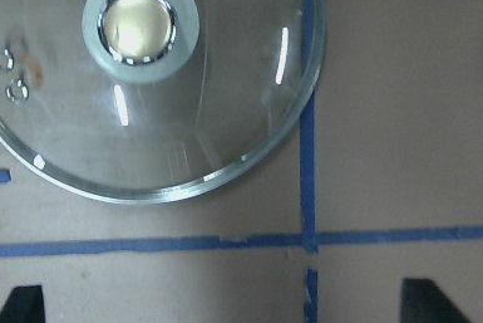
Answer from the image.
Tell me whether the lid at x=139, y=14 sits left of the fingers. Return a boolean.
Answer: true
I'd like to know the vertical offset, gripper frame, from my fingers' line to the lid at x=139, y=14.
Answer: up: 0.081 m
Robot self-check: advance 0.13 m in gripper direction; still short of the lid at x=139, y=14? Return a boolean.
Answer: true
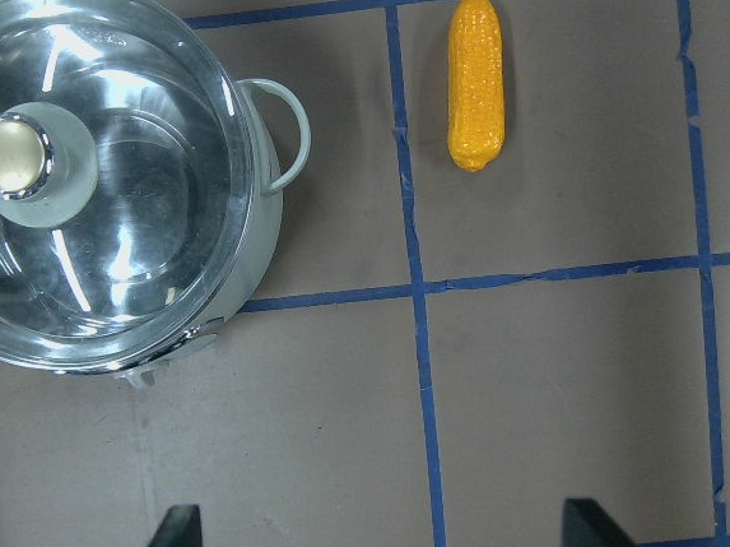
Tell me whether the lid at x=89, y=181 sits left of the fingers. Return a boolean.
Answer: true
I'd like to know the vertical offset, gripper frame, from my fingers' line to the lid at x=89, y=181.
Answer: up: 0.110 m
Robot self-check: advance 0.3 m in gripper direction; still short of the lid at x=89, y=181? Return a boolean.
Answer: false
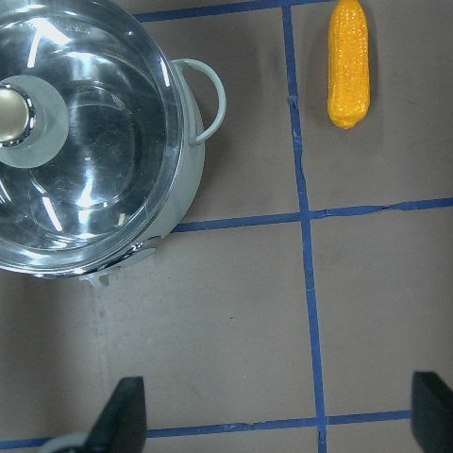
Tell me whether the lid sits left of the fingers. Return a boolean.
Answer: true
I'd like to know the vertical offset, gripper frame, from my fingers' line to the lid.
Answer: up: 0.117 m
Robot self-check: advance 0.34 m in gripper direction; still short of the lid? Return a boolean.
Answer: false
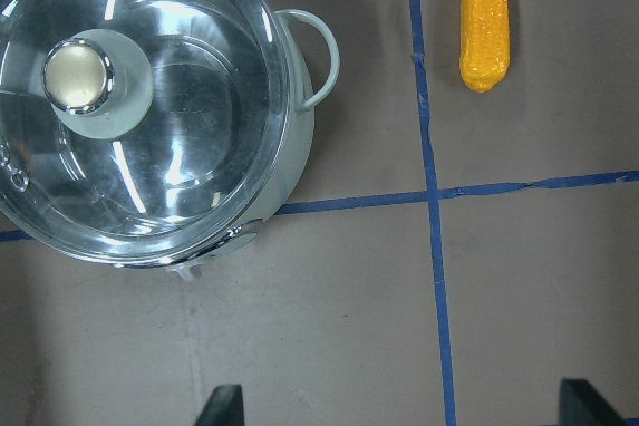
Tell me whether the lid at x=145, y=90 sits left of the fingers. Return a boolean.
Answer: true
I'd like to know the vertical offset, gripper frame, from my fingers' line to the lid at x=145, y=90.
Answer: up: 0.117 m
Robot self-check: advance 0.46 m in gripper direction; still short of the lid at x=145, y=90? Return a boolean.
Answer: false
